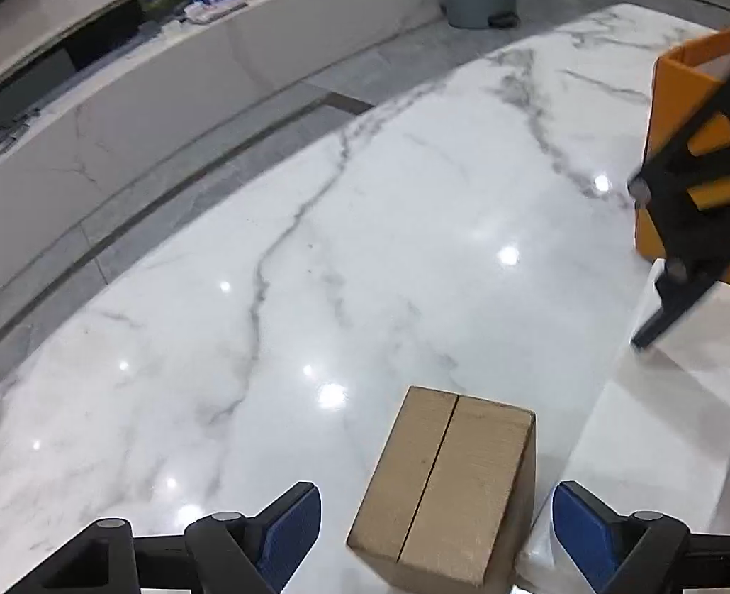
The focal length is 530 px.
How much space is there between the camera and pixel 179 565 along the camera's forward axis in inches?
3.32

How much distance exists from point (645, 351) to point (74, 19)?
1.578 metres

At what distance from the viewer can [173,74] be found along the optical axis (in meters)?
1.267

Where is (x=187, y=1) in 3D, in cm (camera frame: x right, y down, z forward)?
(-54.9, -87.7, 132.9)

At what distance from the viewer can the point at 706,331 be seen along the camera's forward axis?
0.608 ft

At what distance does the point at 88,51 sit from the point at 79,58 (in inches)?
1.28

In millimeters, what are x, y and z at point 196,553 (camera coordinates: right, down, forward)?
(-31, 43, 82)

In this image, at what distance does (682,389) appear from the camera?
175mm

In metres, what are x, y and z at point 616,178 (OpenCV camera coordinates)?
(0.165, -0.084, 0.321)

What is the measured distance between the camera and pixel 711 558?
72 millimetres

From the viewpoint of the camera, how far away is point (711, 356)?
0.583 feet

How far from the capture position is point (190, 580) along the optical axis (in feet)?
0.276

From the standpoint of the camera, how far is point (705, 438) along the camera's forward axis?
6.25 inches

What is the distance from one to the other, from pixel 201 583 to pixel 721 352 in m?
0.201

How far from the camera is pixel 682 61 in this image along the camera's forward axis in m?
0.186
